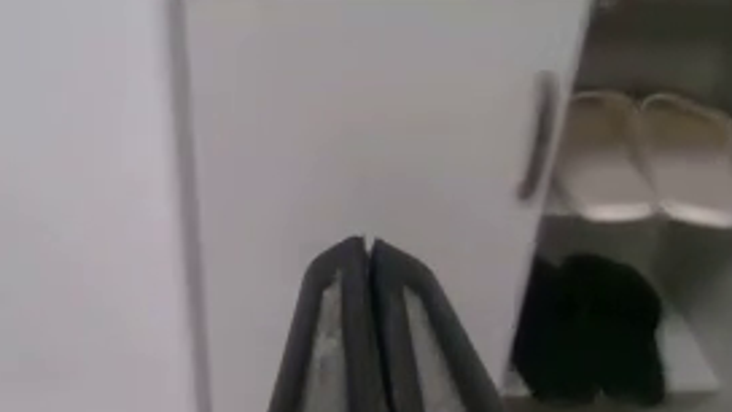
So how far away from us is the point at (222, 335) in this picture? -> Roughly 69.0 centimetres
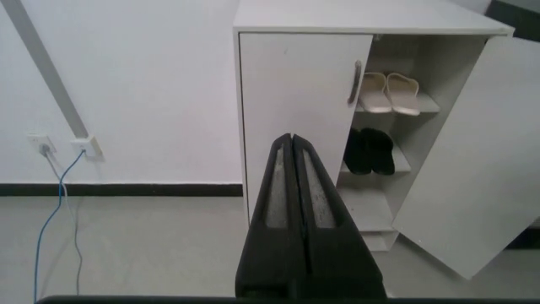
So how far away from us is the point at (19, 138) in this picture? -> Roughly 104.1 centimetres
